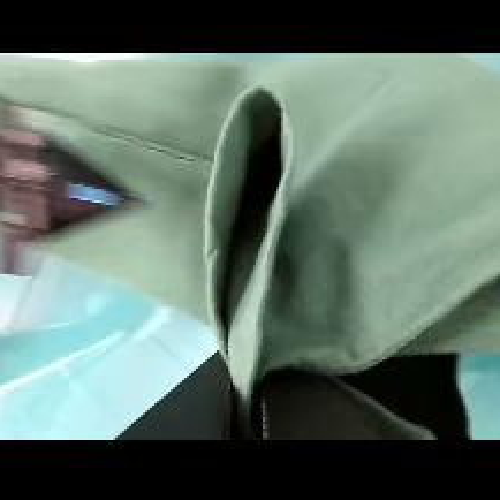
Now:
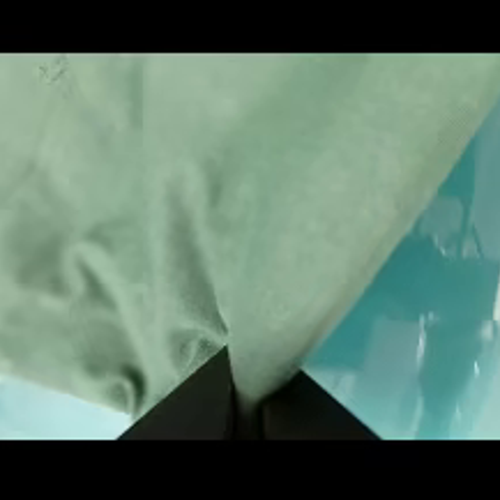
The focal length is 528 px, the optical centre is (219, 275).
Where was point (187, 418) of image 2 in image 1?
on the gripper
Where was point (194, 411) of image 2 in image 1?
on the gripper
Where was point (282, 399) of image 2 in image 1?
on the gripper
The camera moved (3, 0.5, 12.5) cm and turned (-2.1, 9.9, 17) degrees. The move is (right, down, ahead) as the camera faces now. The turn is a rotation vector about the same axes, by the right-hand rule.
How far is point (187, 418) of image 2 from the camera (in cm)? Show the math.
In image 1: it moves with the camera, so can't triangulate
Estimated depth ≈ 11.3 cm
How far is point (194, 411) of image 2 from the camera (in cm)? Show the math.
In image 1: it moves with the camera, so can't triangulate
Estimated depth ≈ 11.6 cm
